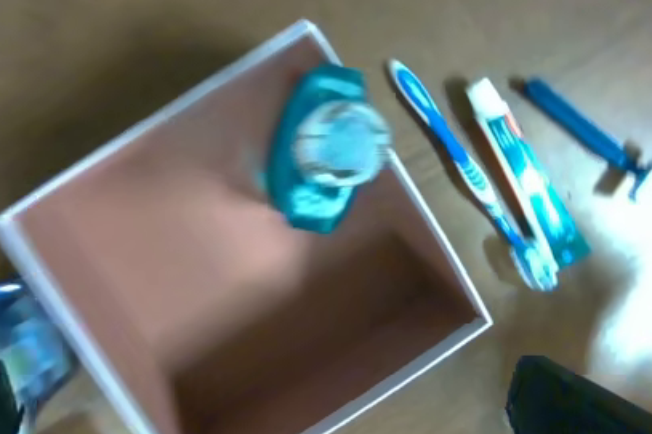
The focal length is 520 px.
Q: Please give the horizontal and the vertical move that line up the jaws with the teal bottle at (319, 154). Answer in cm. Tell me briefly.
A: Roughly 1.9 centimetres right and 0.4 centimetres up.
Q: Find the depth of the container at (234, 290). Answer in cm. Tell me briefly.
A: Roughly 36.4 centimetres.
Q: Which way is the container at (234, 290), left or right of the gripper jaws? Tell me briefly.
A: Left, that's it.
Q: gripper pushed 4.9 centimetres where it points... still short of the teal bottle at (319, 154)?
A: Yes.
